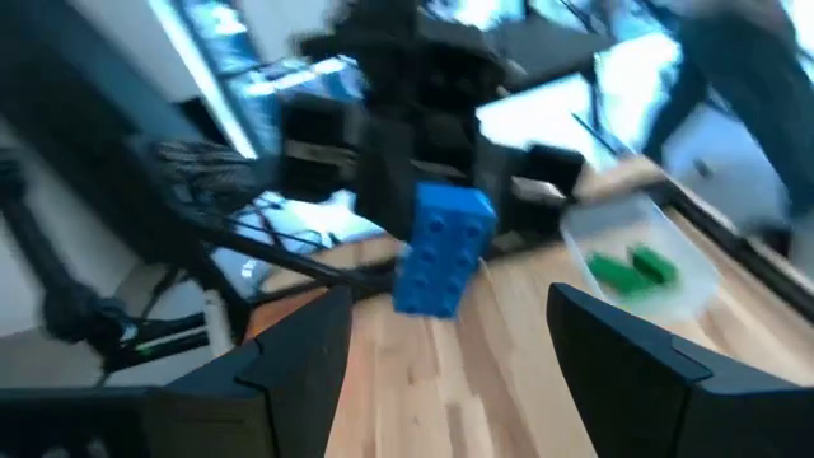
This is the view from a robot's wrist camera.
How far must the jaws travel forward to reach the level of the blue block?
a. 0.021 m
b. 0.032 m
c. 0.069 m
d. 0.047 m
c
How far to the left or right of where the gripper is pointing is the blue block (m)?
right 0.007 m
